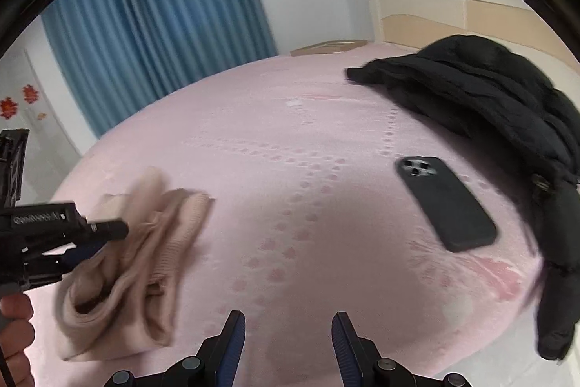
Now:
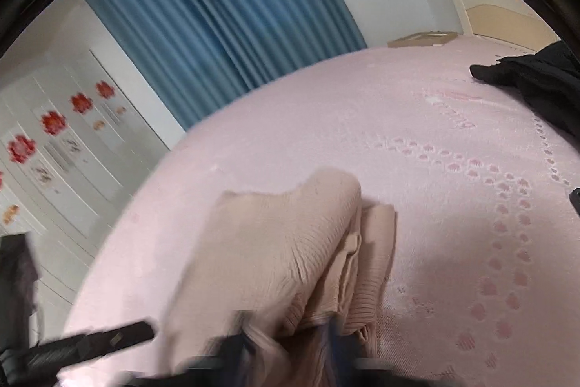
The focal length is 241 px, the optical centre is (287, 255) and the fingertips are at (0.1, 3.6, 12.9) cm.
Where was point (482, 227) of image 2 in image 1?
[278, 200]
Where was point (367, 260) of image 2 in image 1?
[173, 232]
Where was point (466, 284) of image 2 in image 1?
[249, 244]
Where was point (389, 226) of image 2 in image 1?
[197, 207]
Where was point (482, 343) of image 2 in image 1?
[254, 285]
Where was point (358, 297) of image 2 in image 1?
[160, 257]
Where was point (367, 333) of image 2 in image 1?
[165, 283]
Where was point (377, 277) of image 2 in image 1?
[179, 244]
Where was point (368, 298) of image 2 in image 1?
[167, 257]
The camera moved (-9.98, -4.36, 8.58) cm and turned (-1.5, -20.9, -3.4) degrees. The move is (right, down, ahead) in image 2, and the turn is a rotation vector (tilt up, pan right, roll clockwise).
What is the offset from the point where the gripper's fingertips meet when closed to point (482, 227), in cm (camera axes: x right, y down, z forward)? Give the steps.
Same point in image 1: (278, 200)
Lens distortion: too large to triangulate
Estimated depth ≈ 18.2 cm
Right of the camera ≈ 19.5 cm
Down from the camera ≈ -2.9 cm
From the fingertips = (right, down, depth) − fingertips = (19.5, -2.9, 18.2) − (0.1, 3.6, 12.9) = (19.4, -6.5, 5.3) cm
Between the fingers? no
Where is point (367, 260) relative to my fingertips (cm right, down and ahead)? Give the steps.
Same point in image 1: (173, 232)
Lens distortion: too large to triangulate
Estimated depth ≈ 20.5 cm
Right of the camera ≈ 7.0 cm
Down from the camera ≈ 0.4 cm
From the fingertips = (right, down, depth) − fingertips = (7.0, 0.4, 20.5) − (0.1, 3.6, 12.9) = (6.9, -3.2, 7.6) cm
Between the fingers? no
